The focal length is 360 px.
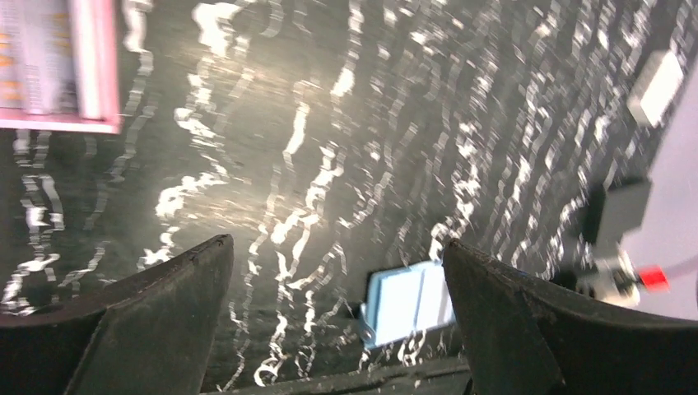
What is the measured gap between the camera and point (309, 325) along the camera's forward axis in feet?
1.34

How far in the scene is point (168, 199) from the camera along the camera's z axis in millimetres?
301

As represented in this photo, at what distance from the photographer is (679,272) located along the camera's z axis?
671 mm

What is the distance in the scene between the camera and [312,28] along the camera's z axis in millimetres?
317

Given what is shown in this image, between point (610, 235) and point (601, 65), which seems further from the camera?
point (610, 235)

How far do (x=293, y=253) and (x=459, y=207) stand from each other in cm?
23.5

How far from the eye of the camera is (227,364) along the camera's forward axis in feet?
1.23

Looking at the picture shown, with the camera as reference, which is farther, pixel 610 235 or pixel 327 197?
pixel 610 235

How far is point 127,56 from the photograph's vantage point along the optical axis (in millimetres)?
260

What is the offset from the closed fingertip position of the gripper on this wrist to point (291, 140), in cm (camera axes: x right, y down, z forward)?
(-4.6, -7.5, 18.8)

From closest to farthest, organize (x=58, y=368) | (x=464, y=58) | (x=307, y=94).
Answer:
(x=58, y=368) < (x=307, y=94) < (x=464, y=58)

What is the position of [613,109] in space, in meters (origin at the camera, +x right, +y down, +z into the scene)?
(0.450, -0.151, 0.583)

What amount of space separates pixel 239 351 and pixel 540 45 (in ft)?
1.72

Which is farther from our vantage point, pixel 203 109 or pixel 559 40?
pixel 559 40

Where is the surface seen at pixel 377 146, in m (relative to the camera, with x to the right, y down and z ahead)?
(0.038, -0.059, 0.385)

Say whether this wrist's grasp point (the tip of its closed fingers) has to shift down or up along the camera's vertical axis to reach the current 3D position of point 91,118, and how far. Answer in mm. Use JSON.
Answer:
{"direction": "up", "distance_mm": 66}

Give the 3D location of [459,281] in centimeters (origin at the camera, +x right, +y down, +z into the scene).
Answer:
(4.2, 2.9, 12.8)

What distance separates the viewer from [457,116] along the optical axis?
42.7 cm

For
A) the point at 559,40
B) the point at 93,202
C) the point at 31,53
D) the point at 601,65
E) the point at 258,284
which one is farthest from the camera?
the point at 601,65

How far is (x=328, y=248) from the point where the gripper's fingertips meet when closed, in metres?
0.25

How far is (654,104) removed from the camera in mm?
601

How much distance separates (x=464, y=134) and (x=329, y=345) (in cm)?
30.8

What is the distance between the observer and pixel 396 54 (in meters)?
0.36

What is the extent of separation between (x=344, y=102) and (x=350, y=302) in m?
0.23

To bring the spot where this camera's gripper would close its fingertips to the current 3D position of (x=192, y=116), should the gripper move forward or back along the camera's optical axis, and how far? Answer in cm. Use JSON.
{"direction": "forward", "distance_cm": 14.2}

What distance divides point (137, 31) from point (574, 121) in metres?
0.58

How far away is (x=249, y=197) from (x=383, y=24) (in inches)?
8.40
